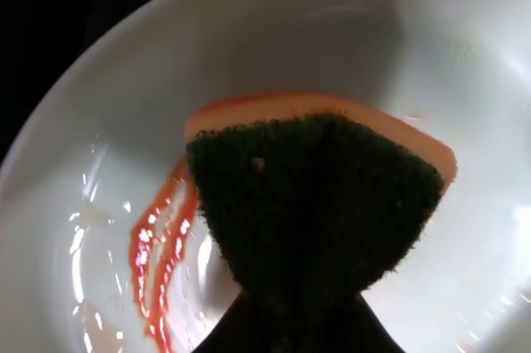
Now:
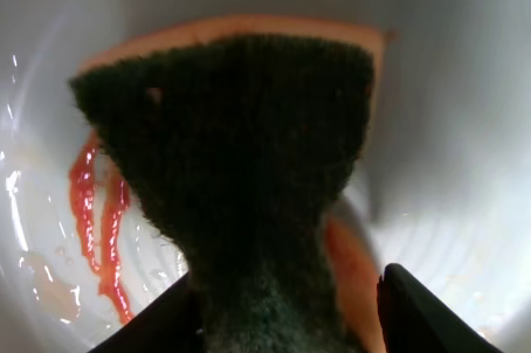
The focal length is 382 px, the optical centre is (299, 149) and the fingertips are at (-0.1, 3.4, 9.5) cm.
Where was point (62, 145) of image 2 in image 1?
[128, 207]
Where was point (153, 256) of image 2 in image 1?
[198, 301]
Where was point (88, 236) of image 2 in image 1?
[140, 286]
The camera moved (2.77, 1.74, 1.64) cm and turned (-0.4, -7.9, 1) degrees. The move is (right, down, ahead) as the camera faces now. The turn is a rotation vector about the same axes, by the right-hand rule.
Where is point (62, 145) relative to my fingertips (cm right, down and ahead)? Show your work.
In image 1: (128, 207)
Lens distortion: small
Without the rotation = (128, 207) rotated by (0.4, 7.9, -1) degrees = (189, 204)
Parallax in x = 189 - 62 = 127 px
Pixels from centre = 189 - 299 = -110 px
Depth = (focal length * move right - pixels from centre * move ahead) / parallax = (382 * 2.77 - (-110) * 1.64) / 127 = (1058.14 - (-180.4)) / 127 = 1238.54 / 127 = 9.8 cm
Right of the camera = (x - centre x) * depth / focal length = (62 - 299) * 9.8 / 382 = -6.1 cm
Down from the camera = (y - centre y) * depth / focal length = (145 - 149) * 9.8 / 382 = -0.1 cm
Offset = (right, down, depth) - fingertips = (-6.1, -0.1, 9.8) - (-0.1, 3.4, 9.5) = (-6.0, -3.5, 0.3) cm
Between the fingers? no
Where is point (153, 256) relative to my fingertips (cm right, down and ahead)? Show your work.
In image 1: (198, 301)
Lens distortion: small
Without the rotation = (198, 301) rotated by (0.4, 7.9, -1) degrees = (255, 295)
Parallax in x = 255 - 153 = 102 px
Pixels from centre = 255 - 299 = -44 px
Depth = (focal length * move right - pixels from centre * move ahead) / parallax = (382 * 2.77 - (-44) * 1.64) / 102 = (1058.14 - (-72.16)) / 102 = 1130.3 / 102 = 11.1 cm
Right of the camera = (x - centre x) * depth / focal length = (153 - 299) * 11.1 / 382 = -4.2 cm
Down from the camera = (y - centre y) * depth / focal length = (256 - 149) * 11.1 / 382 = 3.1 cm
Offset = (right, down, depth) - fingertips = (-4.2, 3.1, 11.1) - (-0.1, 3.4, 9.5) = (-4.1, -0.3, 1.6) cm
Between the fingers? maybe
